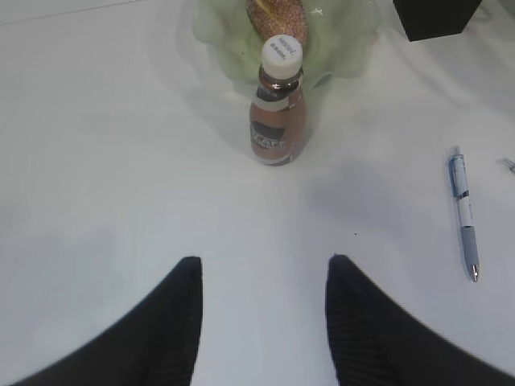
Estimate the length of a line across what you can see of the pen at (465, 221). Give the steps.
Real size: about 14.8 cm
Edges: (454, 148), (474, 281)
Size in pixels = sqrt((474 - 454)^2 + (281 - 148)^2) = 134 px
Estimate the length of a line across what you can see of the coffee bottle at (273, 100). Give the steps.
Real size: about 4.5 cm
Edges: (253, 100), (303, 100)
Size in pixels = 303 - 253 = 50 px
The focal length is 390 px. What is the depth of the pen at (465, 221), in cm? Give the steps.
Distance = focal length * real size / size in pixels = 390 * 14.8 / 134 = 43.1 cm
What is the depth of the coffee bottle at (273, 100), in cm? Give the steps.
Distance = focal length * real size / size in pixels = 390 * 4.5 / 50 = 35.1 cm
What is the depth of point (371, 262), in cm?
40.9
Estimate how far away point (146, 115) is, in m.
0.479
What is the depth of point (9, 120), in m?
0.479
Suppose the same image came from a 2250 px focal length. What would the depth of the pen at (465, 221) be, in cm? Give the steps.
Distance = focal length * real size / size in pixels = 2250 * 14.8 / 134 = 248.5 cm
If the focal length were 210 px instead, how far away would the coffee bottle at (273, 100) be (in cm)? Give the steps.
Distance = focal length * real size / size in pixels = 210 * 4.5 / 50 = 18.9 cm
